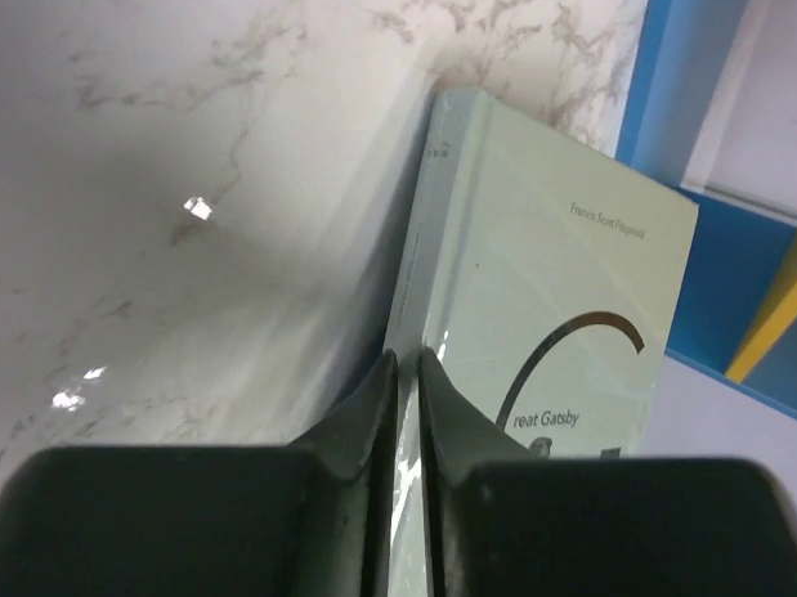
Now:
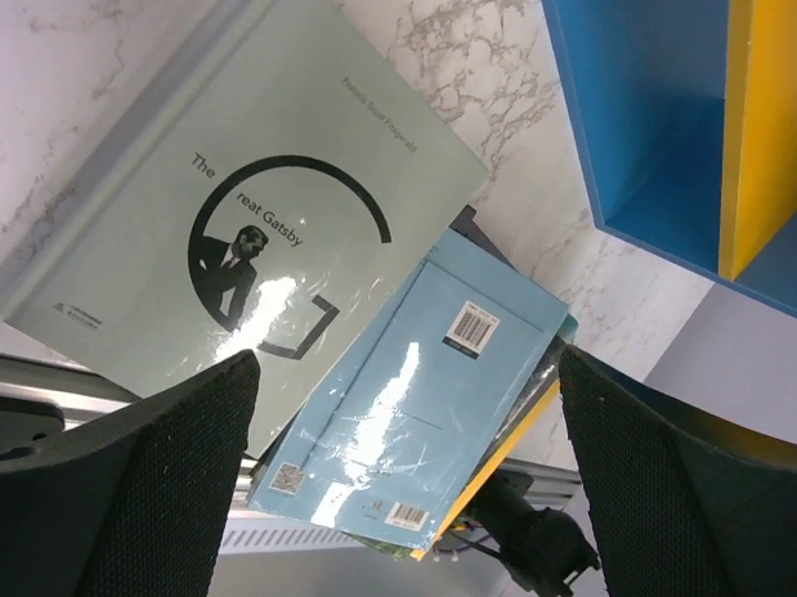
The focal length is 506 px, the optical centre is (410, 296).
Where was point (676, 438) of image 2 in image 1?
on the gripper
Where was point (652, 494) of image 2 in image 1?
on the gripper
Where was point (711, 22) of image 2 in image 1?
[697, 121]
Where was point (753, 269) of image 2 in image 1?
[754, 370]
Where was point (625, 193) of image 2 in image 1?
hidden
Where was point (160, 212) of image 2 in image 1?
hidden
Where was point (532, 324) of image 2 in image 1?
hidden
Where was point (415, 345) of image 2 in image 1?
hidden
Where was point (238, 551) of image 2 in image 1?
out of view
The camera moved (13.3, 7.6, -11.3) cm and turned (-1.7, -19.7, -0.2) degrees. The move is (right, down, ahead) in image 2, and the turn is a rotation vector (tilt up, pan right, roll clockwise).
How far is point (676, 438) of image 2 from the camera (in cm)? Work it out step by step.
In image 1: it moves with the camera, so can't triangulate
Depth ≈ 8.4 cm
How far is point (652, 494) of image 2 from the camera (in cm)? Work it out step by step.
In image 1: it moves with the camera, so can't triangulate
Depth ≈ 9.2 cm
